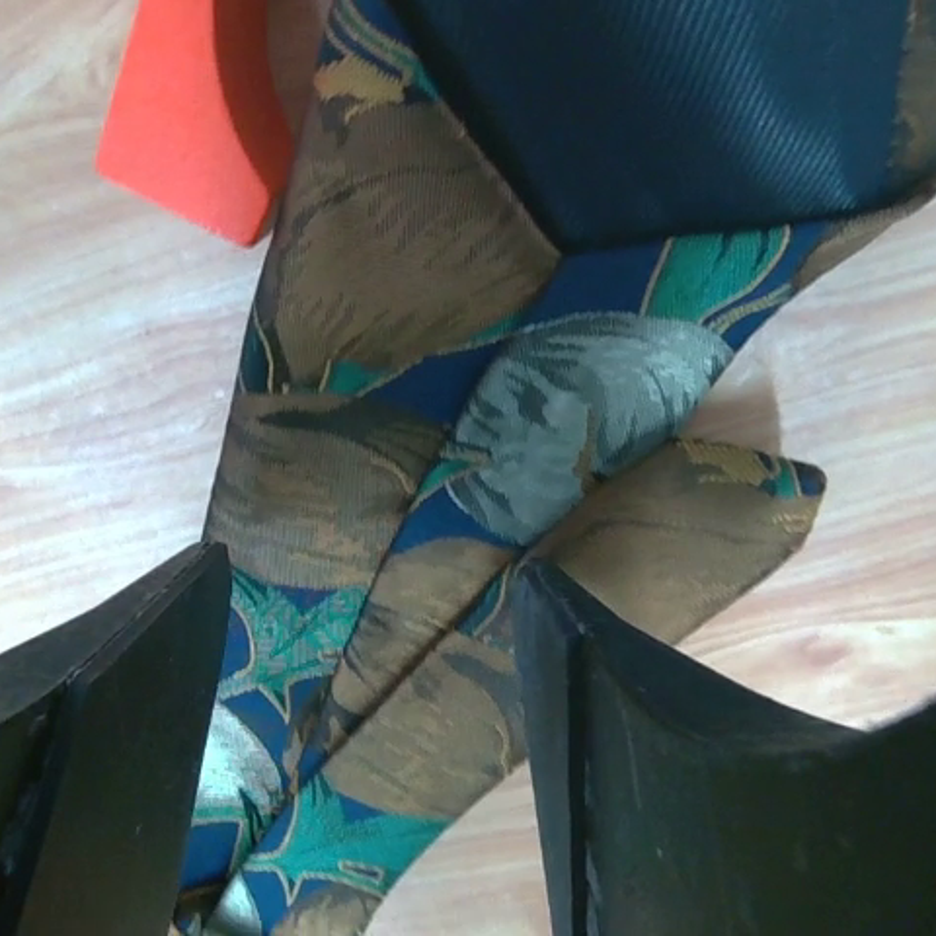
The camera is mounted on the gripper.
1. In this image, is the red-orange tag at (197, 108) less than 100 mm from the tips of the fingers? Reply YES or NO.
YES.
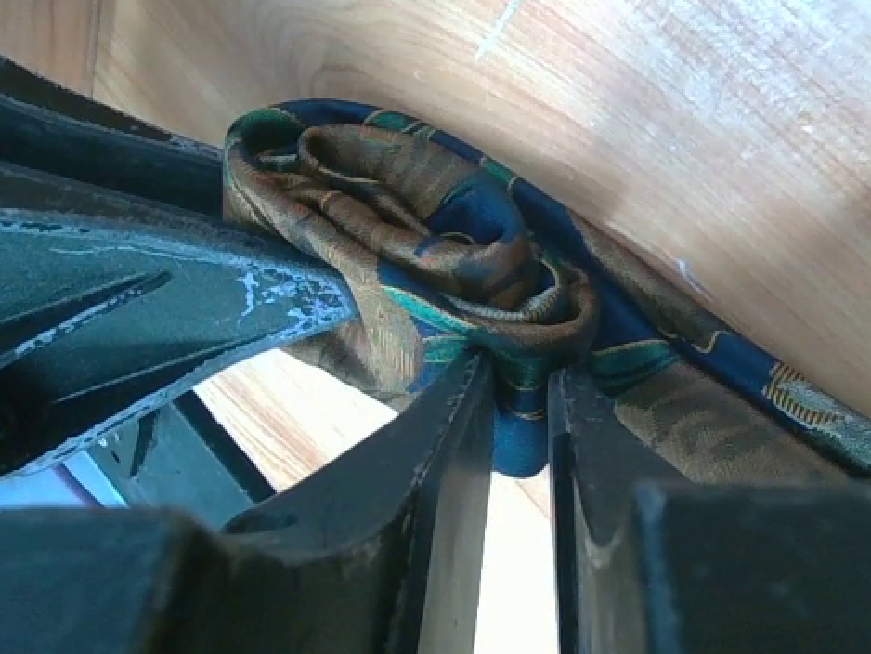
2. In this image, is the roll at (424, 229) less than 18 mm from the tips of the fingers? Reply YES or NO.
NO.
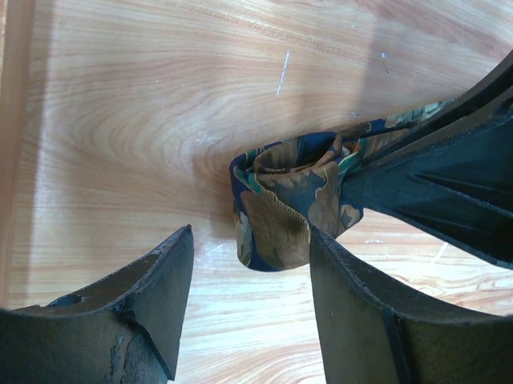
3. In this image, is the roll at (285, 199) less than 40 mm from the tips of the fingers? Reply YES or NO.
YES.
